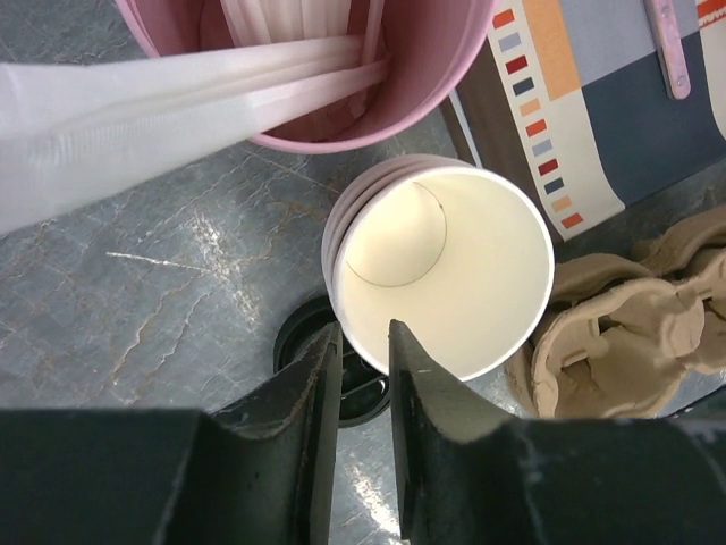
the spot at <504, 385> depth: 0.349 meters.
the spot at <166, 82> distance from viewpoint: 0.086 meters.
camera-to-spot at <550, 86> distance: 0.289 meters.
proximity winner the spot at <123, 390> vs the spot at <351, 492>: The spot at <123, 390>.
